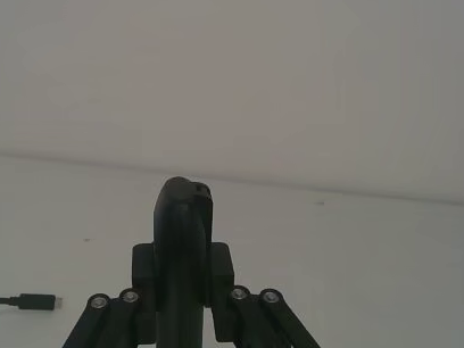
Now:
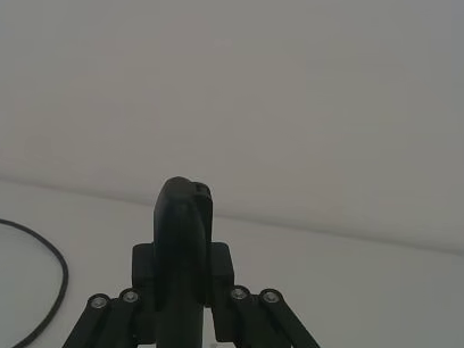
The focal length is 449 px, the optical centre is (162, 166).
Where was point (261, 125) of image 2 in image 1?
[133, 100]
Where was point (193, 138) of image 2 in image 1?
[83, 109]
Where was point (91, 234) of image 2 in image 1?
[1, 184]
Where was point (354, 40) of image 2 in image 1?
[195, 38]
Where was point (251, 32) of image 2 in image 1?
[123, 29]
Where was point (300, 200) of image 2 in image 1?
[165, 157]
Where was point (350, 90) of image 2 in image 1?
[195, 74]
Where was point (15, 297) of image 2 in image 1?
out of view
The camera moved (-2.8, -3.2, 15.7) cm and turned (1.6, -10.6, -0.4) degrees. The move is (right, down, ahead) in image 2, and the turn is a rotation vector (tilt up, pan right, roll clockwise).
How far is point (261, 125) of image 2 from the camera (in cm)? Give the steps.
Match in image 1: (133, 100)
Lens distortion: small
Without the rotation = (133, 100) rotated by (-1.6, 10.6, 0.4) degrees = (217, 113)
Parallax in x = 217 - 261 = -44 px
Pixels from centre = 217 - 162 = 55 px
Depth = (focal length × move right - pixels from centre × move ahead) / parallax = (449 × (-2.8) - 55 × 15.7) / (-44) = (-1257.2 - 863.5) / (-44) = -2120.7 / (-44) = 48.2 cm
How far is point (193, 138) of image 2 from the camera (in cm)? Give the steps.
Match in image 1: (83, 109)
Lens distortion: small
Without the rotation = (83, 109) rotated by (-1.6, 10.6, 0.4) degrees = (167, 122)
Parallax in x = 167 - 193 = -26 px
Pixels from centre = 167 - 162 = 5 px
Depth = (focal length × move right - pixels from centre × move ahead) / parallax = (449 × (-2.8) - 5 × 15.7) / (-26) = (-1257.2 - 78.5) / (-26) = -1335.7 / (-26) = 51.4 cm
